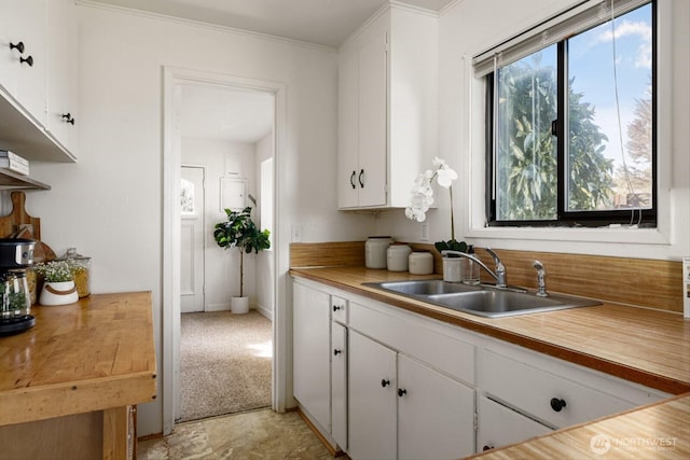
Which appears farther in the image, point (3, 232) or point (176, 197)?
point (176, 197)

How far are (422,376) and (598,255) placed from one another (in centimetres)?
81

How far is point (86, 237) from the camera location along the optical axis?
2381 millimetres

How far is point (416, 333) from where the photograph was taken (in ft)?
5.09

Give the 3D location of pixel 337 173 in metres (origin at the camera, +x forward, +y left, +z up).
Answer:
(3.00, 0.05, 0.39)

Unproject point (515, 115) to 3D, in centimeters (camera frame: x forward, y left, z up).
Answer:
(219, -88, 59)

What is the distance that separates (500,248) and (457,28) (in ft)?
4.10

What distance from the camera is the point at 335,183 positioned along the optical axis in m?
3.02

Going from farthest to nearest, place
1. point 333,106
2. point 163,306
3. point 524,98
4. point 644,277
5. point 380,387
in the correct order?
point 333,106, point 163,306, point 524,98, point 380,387, point 644,277

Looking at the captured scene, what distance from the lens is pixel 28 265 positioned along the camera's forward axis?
145cm

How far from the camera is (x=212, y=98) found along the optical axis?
13.7ft

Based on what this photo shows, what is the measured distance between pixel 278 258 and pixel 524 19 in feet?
6.29

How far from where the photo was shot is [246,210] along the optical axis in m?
5.96

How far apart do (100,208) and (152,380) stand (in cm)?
172

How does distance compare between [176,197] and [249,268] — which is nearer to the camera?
[176,197]

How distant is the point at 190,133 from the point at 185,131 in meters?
0.09

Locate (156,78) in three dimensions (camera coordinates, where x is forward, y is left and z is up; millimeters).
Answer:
(2533, 1117, 902)

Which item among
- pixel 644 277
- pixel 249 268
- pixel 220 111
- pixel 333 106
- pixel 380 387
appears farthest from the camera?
pixel 249 268

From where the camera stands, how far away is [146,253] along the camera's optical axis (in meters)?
2.51

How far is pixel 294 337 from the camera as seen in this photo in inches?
111

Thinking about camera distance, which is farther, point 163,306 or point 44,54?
point 163,306

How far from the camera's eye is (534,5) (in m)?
1.91

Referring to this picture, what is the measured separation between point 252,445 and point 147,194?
61.2 inches
